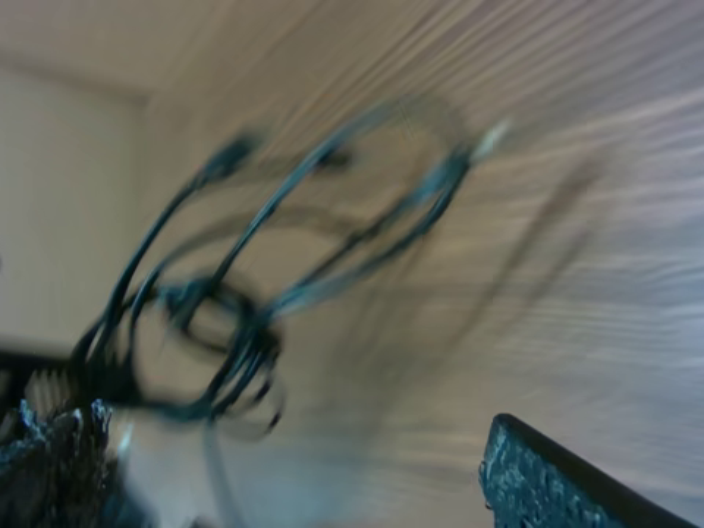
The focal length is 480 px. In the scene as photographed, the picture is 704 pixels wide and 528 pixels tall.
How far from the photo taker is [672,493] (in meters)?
0.214

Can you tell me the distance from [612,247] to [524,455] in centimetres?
18.6

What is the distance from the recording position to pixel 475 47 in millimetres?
309

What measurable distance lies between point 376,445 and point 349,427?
1.27 inches

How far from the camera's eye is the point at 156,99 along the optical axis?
0.937 m

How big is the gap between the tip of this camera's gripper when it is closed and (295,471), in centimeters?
37.7

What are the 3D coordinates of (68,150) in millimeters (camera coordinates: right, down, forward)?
(-590, -237, 928)

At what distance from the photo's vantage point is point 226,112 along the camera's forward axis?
0.626 meters

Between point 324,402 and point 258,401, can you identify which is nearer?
point 324,402

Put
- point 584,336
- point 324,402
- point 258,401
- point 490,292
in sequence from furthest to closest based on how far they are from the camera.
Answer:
point 258,401 > point 324,402 > point 490,292 > point 584,336

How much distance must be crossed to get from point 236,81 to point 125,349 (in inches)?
17.92

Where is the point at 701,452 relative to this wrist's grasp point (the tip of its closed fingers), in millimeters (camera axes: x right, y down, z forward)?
(151, 42, 113)

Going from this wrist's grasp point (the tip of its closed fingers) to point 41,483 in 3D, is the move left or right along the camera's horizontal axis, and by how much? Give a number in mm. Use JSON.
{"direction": "left", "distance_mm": 35}

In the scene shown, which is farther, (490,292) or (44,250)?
(44,250)

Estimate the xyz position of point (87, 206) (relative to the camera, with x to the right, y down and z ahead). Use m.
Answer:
(-0.557, -0.122, 0.945)

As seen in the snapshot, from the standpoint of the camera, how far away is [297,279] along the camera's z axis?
45.6cm

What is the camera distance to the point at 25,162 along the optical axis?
876 mm

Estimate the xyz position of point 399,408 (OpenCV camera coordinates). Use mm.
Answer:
(32, 101, 339)

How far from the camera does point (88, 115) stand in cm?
95.8

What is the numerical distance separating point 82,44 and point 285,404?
75.7 cm

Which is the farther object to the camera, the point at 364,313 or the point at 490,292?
the point at 364,313

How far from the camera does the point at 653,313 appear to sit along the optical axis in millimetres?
224

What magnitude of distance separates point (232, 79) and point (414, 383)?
0.482m

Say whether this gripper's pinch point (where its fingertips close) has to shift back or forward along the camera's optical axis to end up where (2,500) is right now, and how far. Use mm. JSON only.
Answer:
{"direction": "back", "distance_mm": 38}

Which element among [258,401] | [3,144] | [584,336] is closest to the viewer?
[584,336]

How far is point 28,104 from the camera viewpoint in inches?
34.80

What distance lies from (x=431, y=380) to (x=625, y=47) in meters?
0.211
